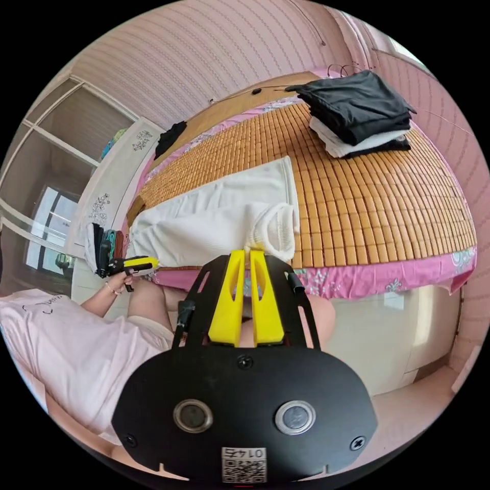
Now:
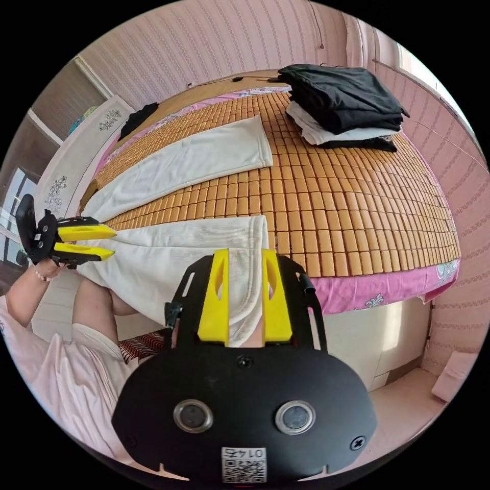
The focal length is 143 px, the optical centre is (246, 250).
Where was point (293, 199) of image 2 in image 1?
[322, 207]
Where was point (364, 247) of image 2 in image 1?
[381, 241]
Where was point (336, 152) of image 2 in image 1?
[356, 161]
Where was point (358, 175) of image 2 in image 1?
[376, 180]
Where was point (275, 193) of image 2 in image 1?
[308, 203]
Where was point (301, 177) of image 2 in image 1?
[328, 188]
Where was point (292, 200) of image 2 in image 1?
[322, 208]
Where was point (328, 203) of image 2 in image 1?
[350, 208]
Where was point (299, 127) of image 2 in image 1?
[322, 142]
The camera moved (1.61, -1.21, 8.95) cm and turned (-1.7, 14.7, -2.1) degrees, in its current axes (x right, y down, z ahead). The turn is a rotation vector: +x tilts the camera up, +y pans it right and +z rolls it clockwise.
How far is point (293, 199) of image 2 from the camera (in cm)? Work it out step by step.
Same point in image 1: (322, 207)
Lens distortion: too large to triangulate
Depth ≈ 24.8 cm
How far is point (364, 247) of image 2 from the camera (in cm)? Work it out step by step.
Same point in image 1: (381, 241)
Lens distortion: too large to triangulate
Depth ≈ 19.5 cm
